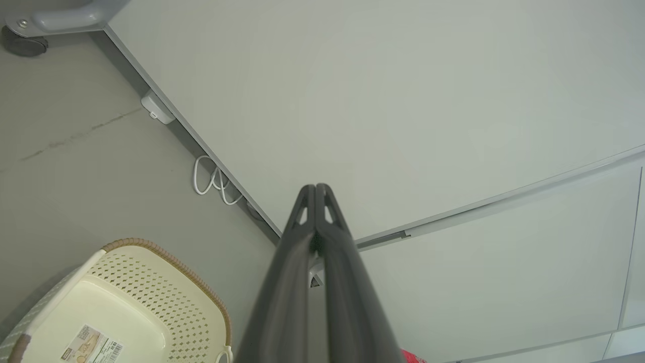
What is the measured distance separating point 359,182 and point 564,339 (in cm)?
162.7

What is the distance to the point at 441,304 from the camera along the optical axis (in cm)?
115.0

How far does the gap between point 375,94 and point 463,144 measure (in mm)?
306

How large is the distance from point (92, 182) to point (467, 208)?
3.414 feet

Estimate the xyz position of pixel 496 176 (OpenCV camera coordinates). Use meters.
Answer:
(0.544, 0.011, 0.763)

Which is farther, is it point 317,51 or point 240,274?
point 240,274

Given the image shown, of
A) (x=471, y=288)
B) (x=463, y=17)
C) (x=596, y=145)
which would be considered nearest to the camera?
(x=463, y=17)

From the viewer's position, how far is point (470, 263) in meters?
0.985

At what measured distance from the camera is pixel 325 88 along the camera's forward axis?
63.9cm

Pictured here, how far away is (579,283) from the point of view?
1.021 m

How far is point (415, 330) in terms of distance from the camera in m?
1.288

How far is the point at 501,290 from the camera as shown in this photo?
3.524ft

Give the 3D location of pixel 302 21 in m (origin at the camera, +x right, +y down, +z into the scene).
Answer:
(-0.047, -0.347, 0.558)

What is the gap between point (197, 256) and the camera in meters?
0.657

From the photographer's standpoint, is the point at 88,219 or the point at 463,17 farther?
the point at 463,17

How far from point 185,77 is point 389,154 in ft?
1.960

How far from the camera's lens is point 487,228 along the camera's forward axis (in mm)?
880

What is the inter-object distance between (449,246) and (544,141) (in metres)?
0.474

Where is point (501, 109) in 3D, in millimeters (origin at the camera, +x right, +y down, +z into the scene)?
(479, -170, 648)

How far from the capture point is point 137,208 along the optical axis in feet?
1.836

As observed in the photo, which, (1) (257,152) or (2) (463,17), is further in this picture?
(1) (257,152)

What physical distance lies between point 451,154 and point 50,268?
932 millimetres

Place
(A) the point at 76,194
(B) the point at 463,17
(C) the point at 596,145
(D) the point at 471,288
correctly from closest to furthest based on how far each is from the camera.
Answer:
(A) the point at 76,194 < (B) the point at 463,17 < (C) the point at 596,145 < (D) the point at 471,288
